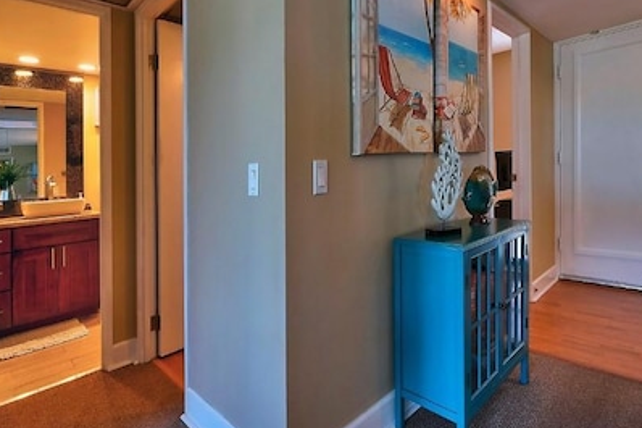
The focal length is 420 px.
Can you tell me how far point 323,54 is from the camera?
1.43 m

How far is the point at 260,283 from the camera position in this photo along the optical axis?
143 centimetres

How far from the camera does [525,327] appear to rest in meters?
2.06

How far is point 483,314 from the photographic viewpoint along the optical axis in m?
1.67

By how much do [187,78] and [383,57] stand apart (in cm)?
87

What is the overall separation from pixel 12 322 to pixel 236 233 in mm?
2435

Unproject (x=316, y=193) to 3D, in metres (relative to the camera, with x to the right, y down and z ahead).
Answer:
(-0.01, -0.07, 1.41)

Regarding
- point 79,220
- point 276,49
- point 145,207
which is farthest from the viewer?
point 79,220

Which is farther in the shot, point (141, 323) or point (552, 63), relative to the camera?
point (552, 63)

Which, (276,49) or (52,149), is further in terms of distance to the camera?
(52,149)

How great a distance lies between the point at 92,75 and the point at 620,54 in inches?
176

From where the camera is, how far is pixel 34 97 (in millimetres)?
3405

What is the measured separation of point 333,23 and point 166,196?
1.56m

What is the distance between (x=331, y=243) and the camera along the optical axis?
148cm

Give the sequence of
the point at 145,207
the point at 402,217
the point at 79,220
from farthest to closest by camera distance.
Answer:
1. the point at 79,220
2. the point at 145,207
3. the point at 402,217

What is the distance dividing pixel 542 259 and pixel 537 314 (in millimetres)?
713

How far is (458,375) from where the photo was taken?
1521 millimetres

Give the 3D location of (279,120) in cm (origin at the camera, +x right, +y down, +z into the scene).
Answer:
(-13, -30, 132)

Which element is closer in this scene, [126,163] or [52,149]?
[126,163]

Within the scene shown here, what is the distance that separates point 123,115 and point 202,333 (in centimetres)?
140

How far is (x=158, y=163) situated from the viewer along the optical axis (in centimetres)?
252

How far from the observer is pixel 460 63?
212 centimetres

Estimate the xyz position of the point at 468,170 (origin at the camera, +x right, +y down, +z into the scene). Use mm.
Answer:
(861, -255, 2423)
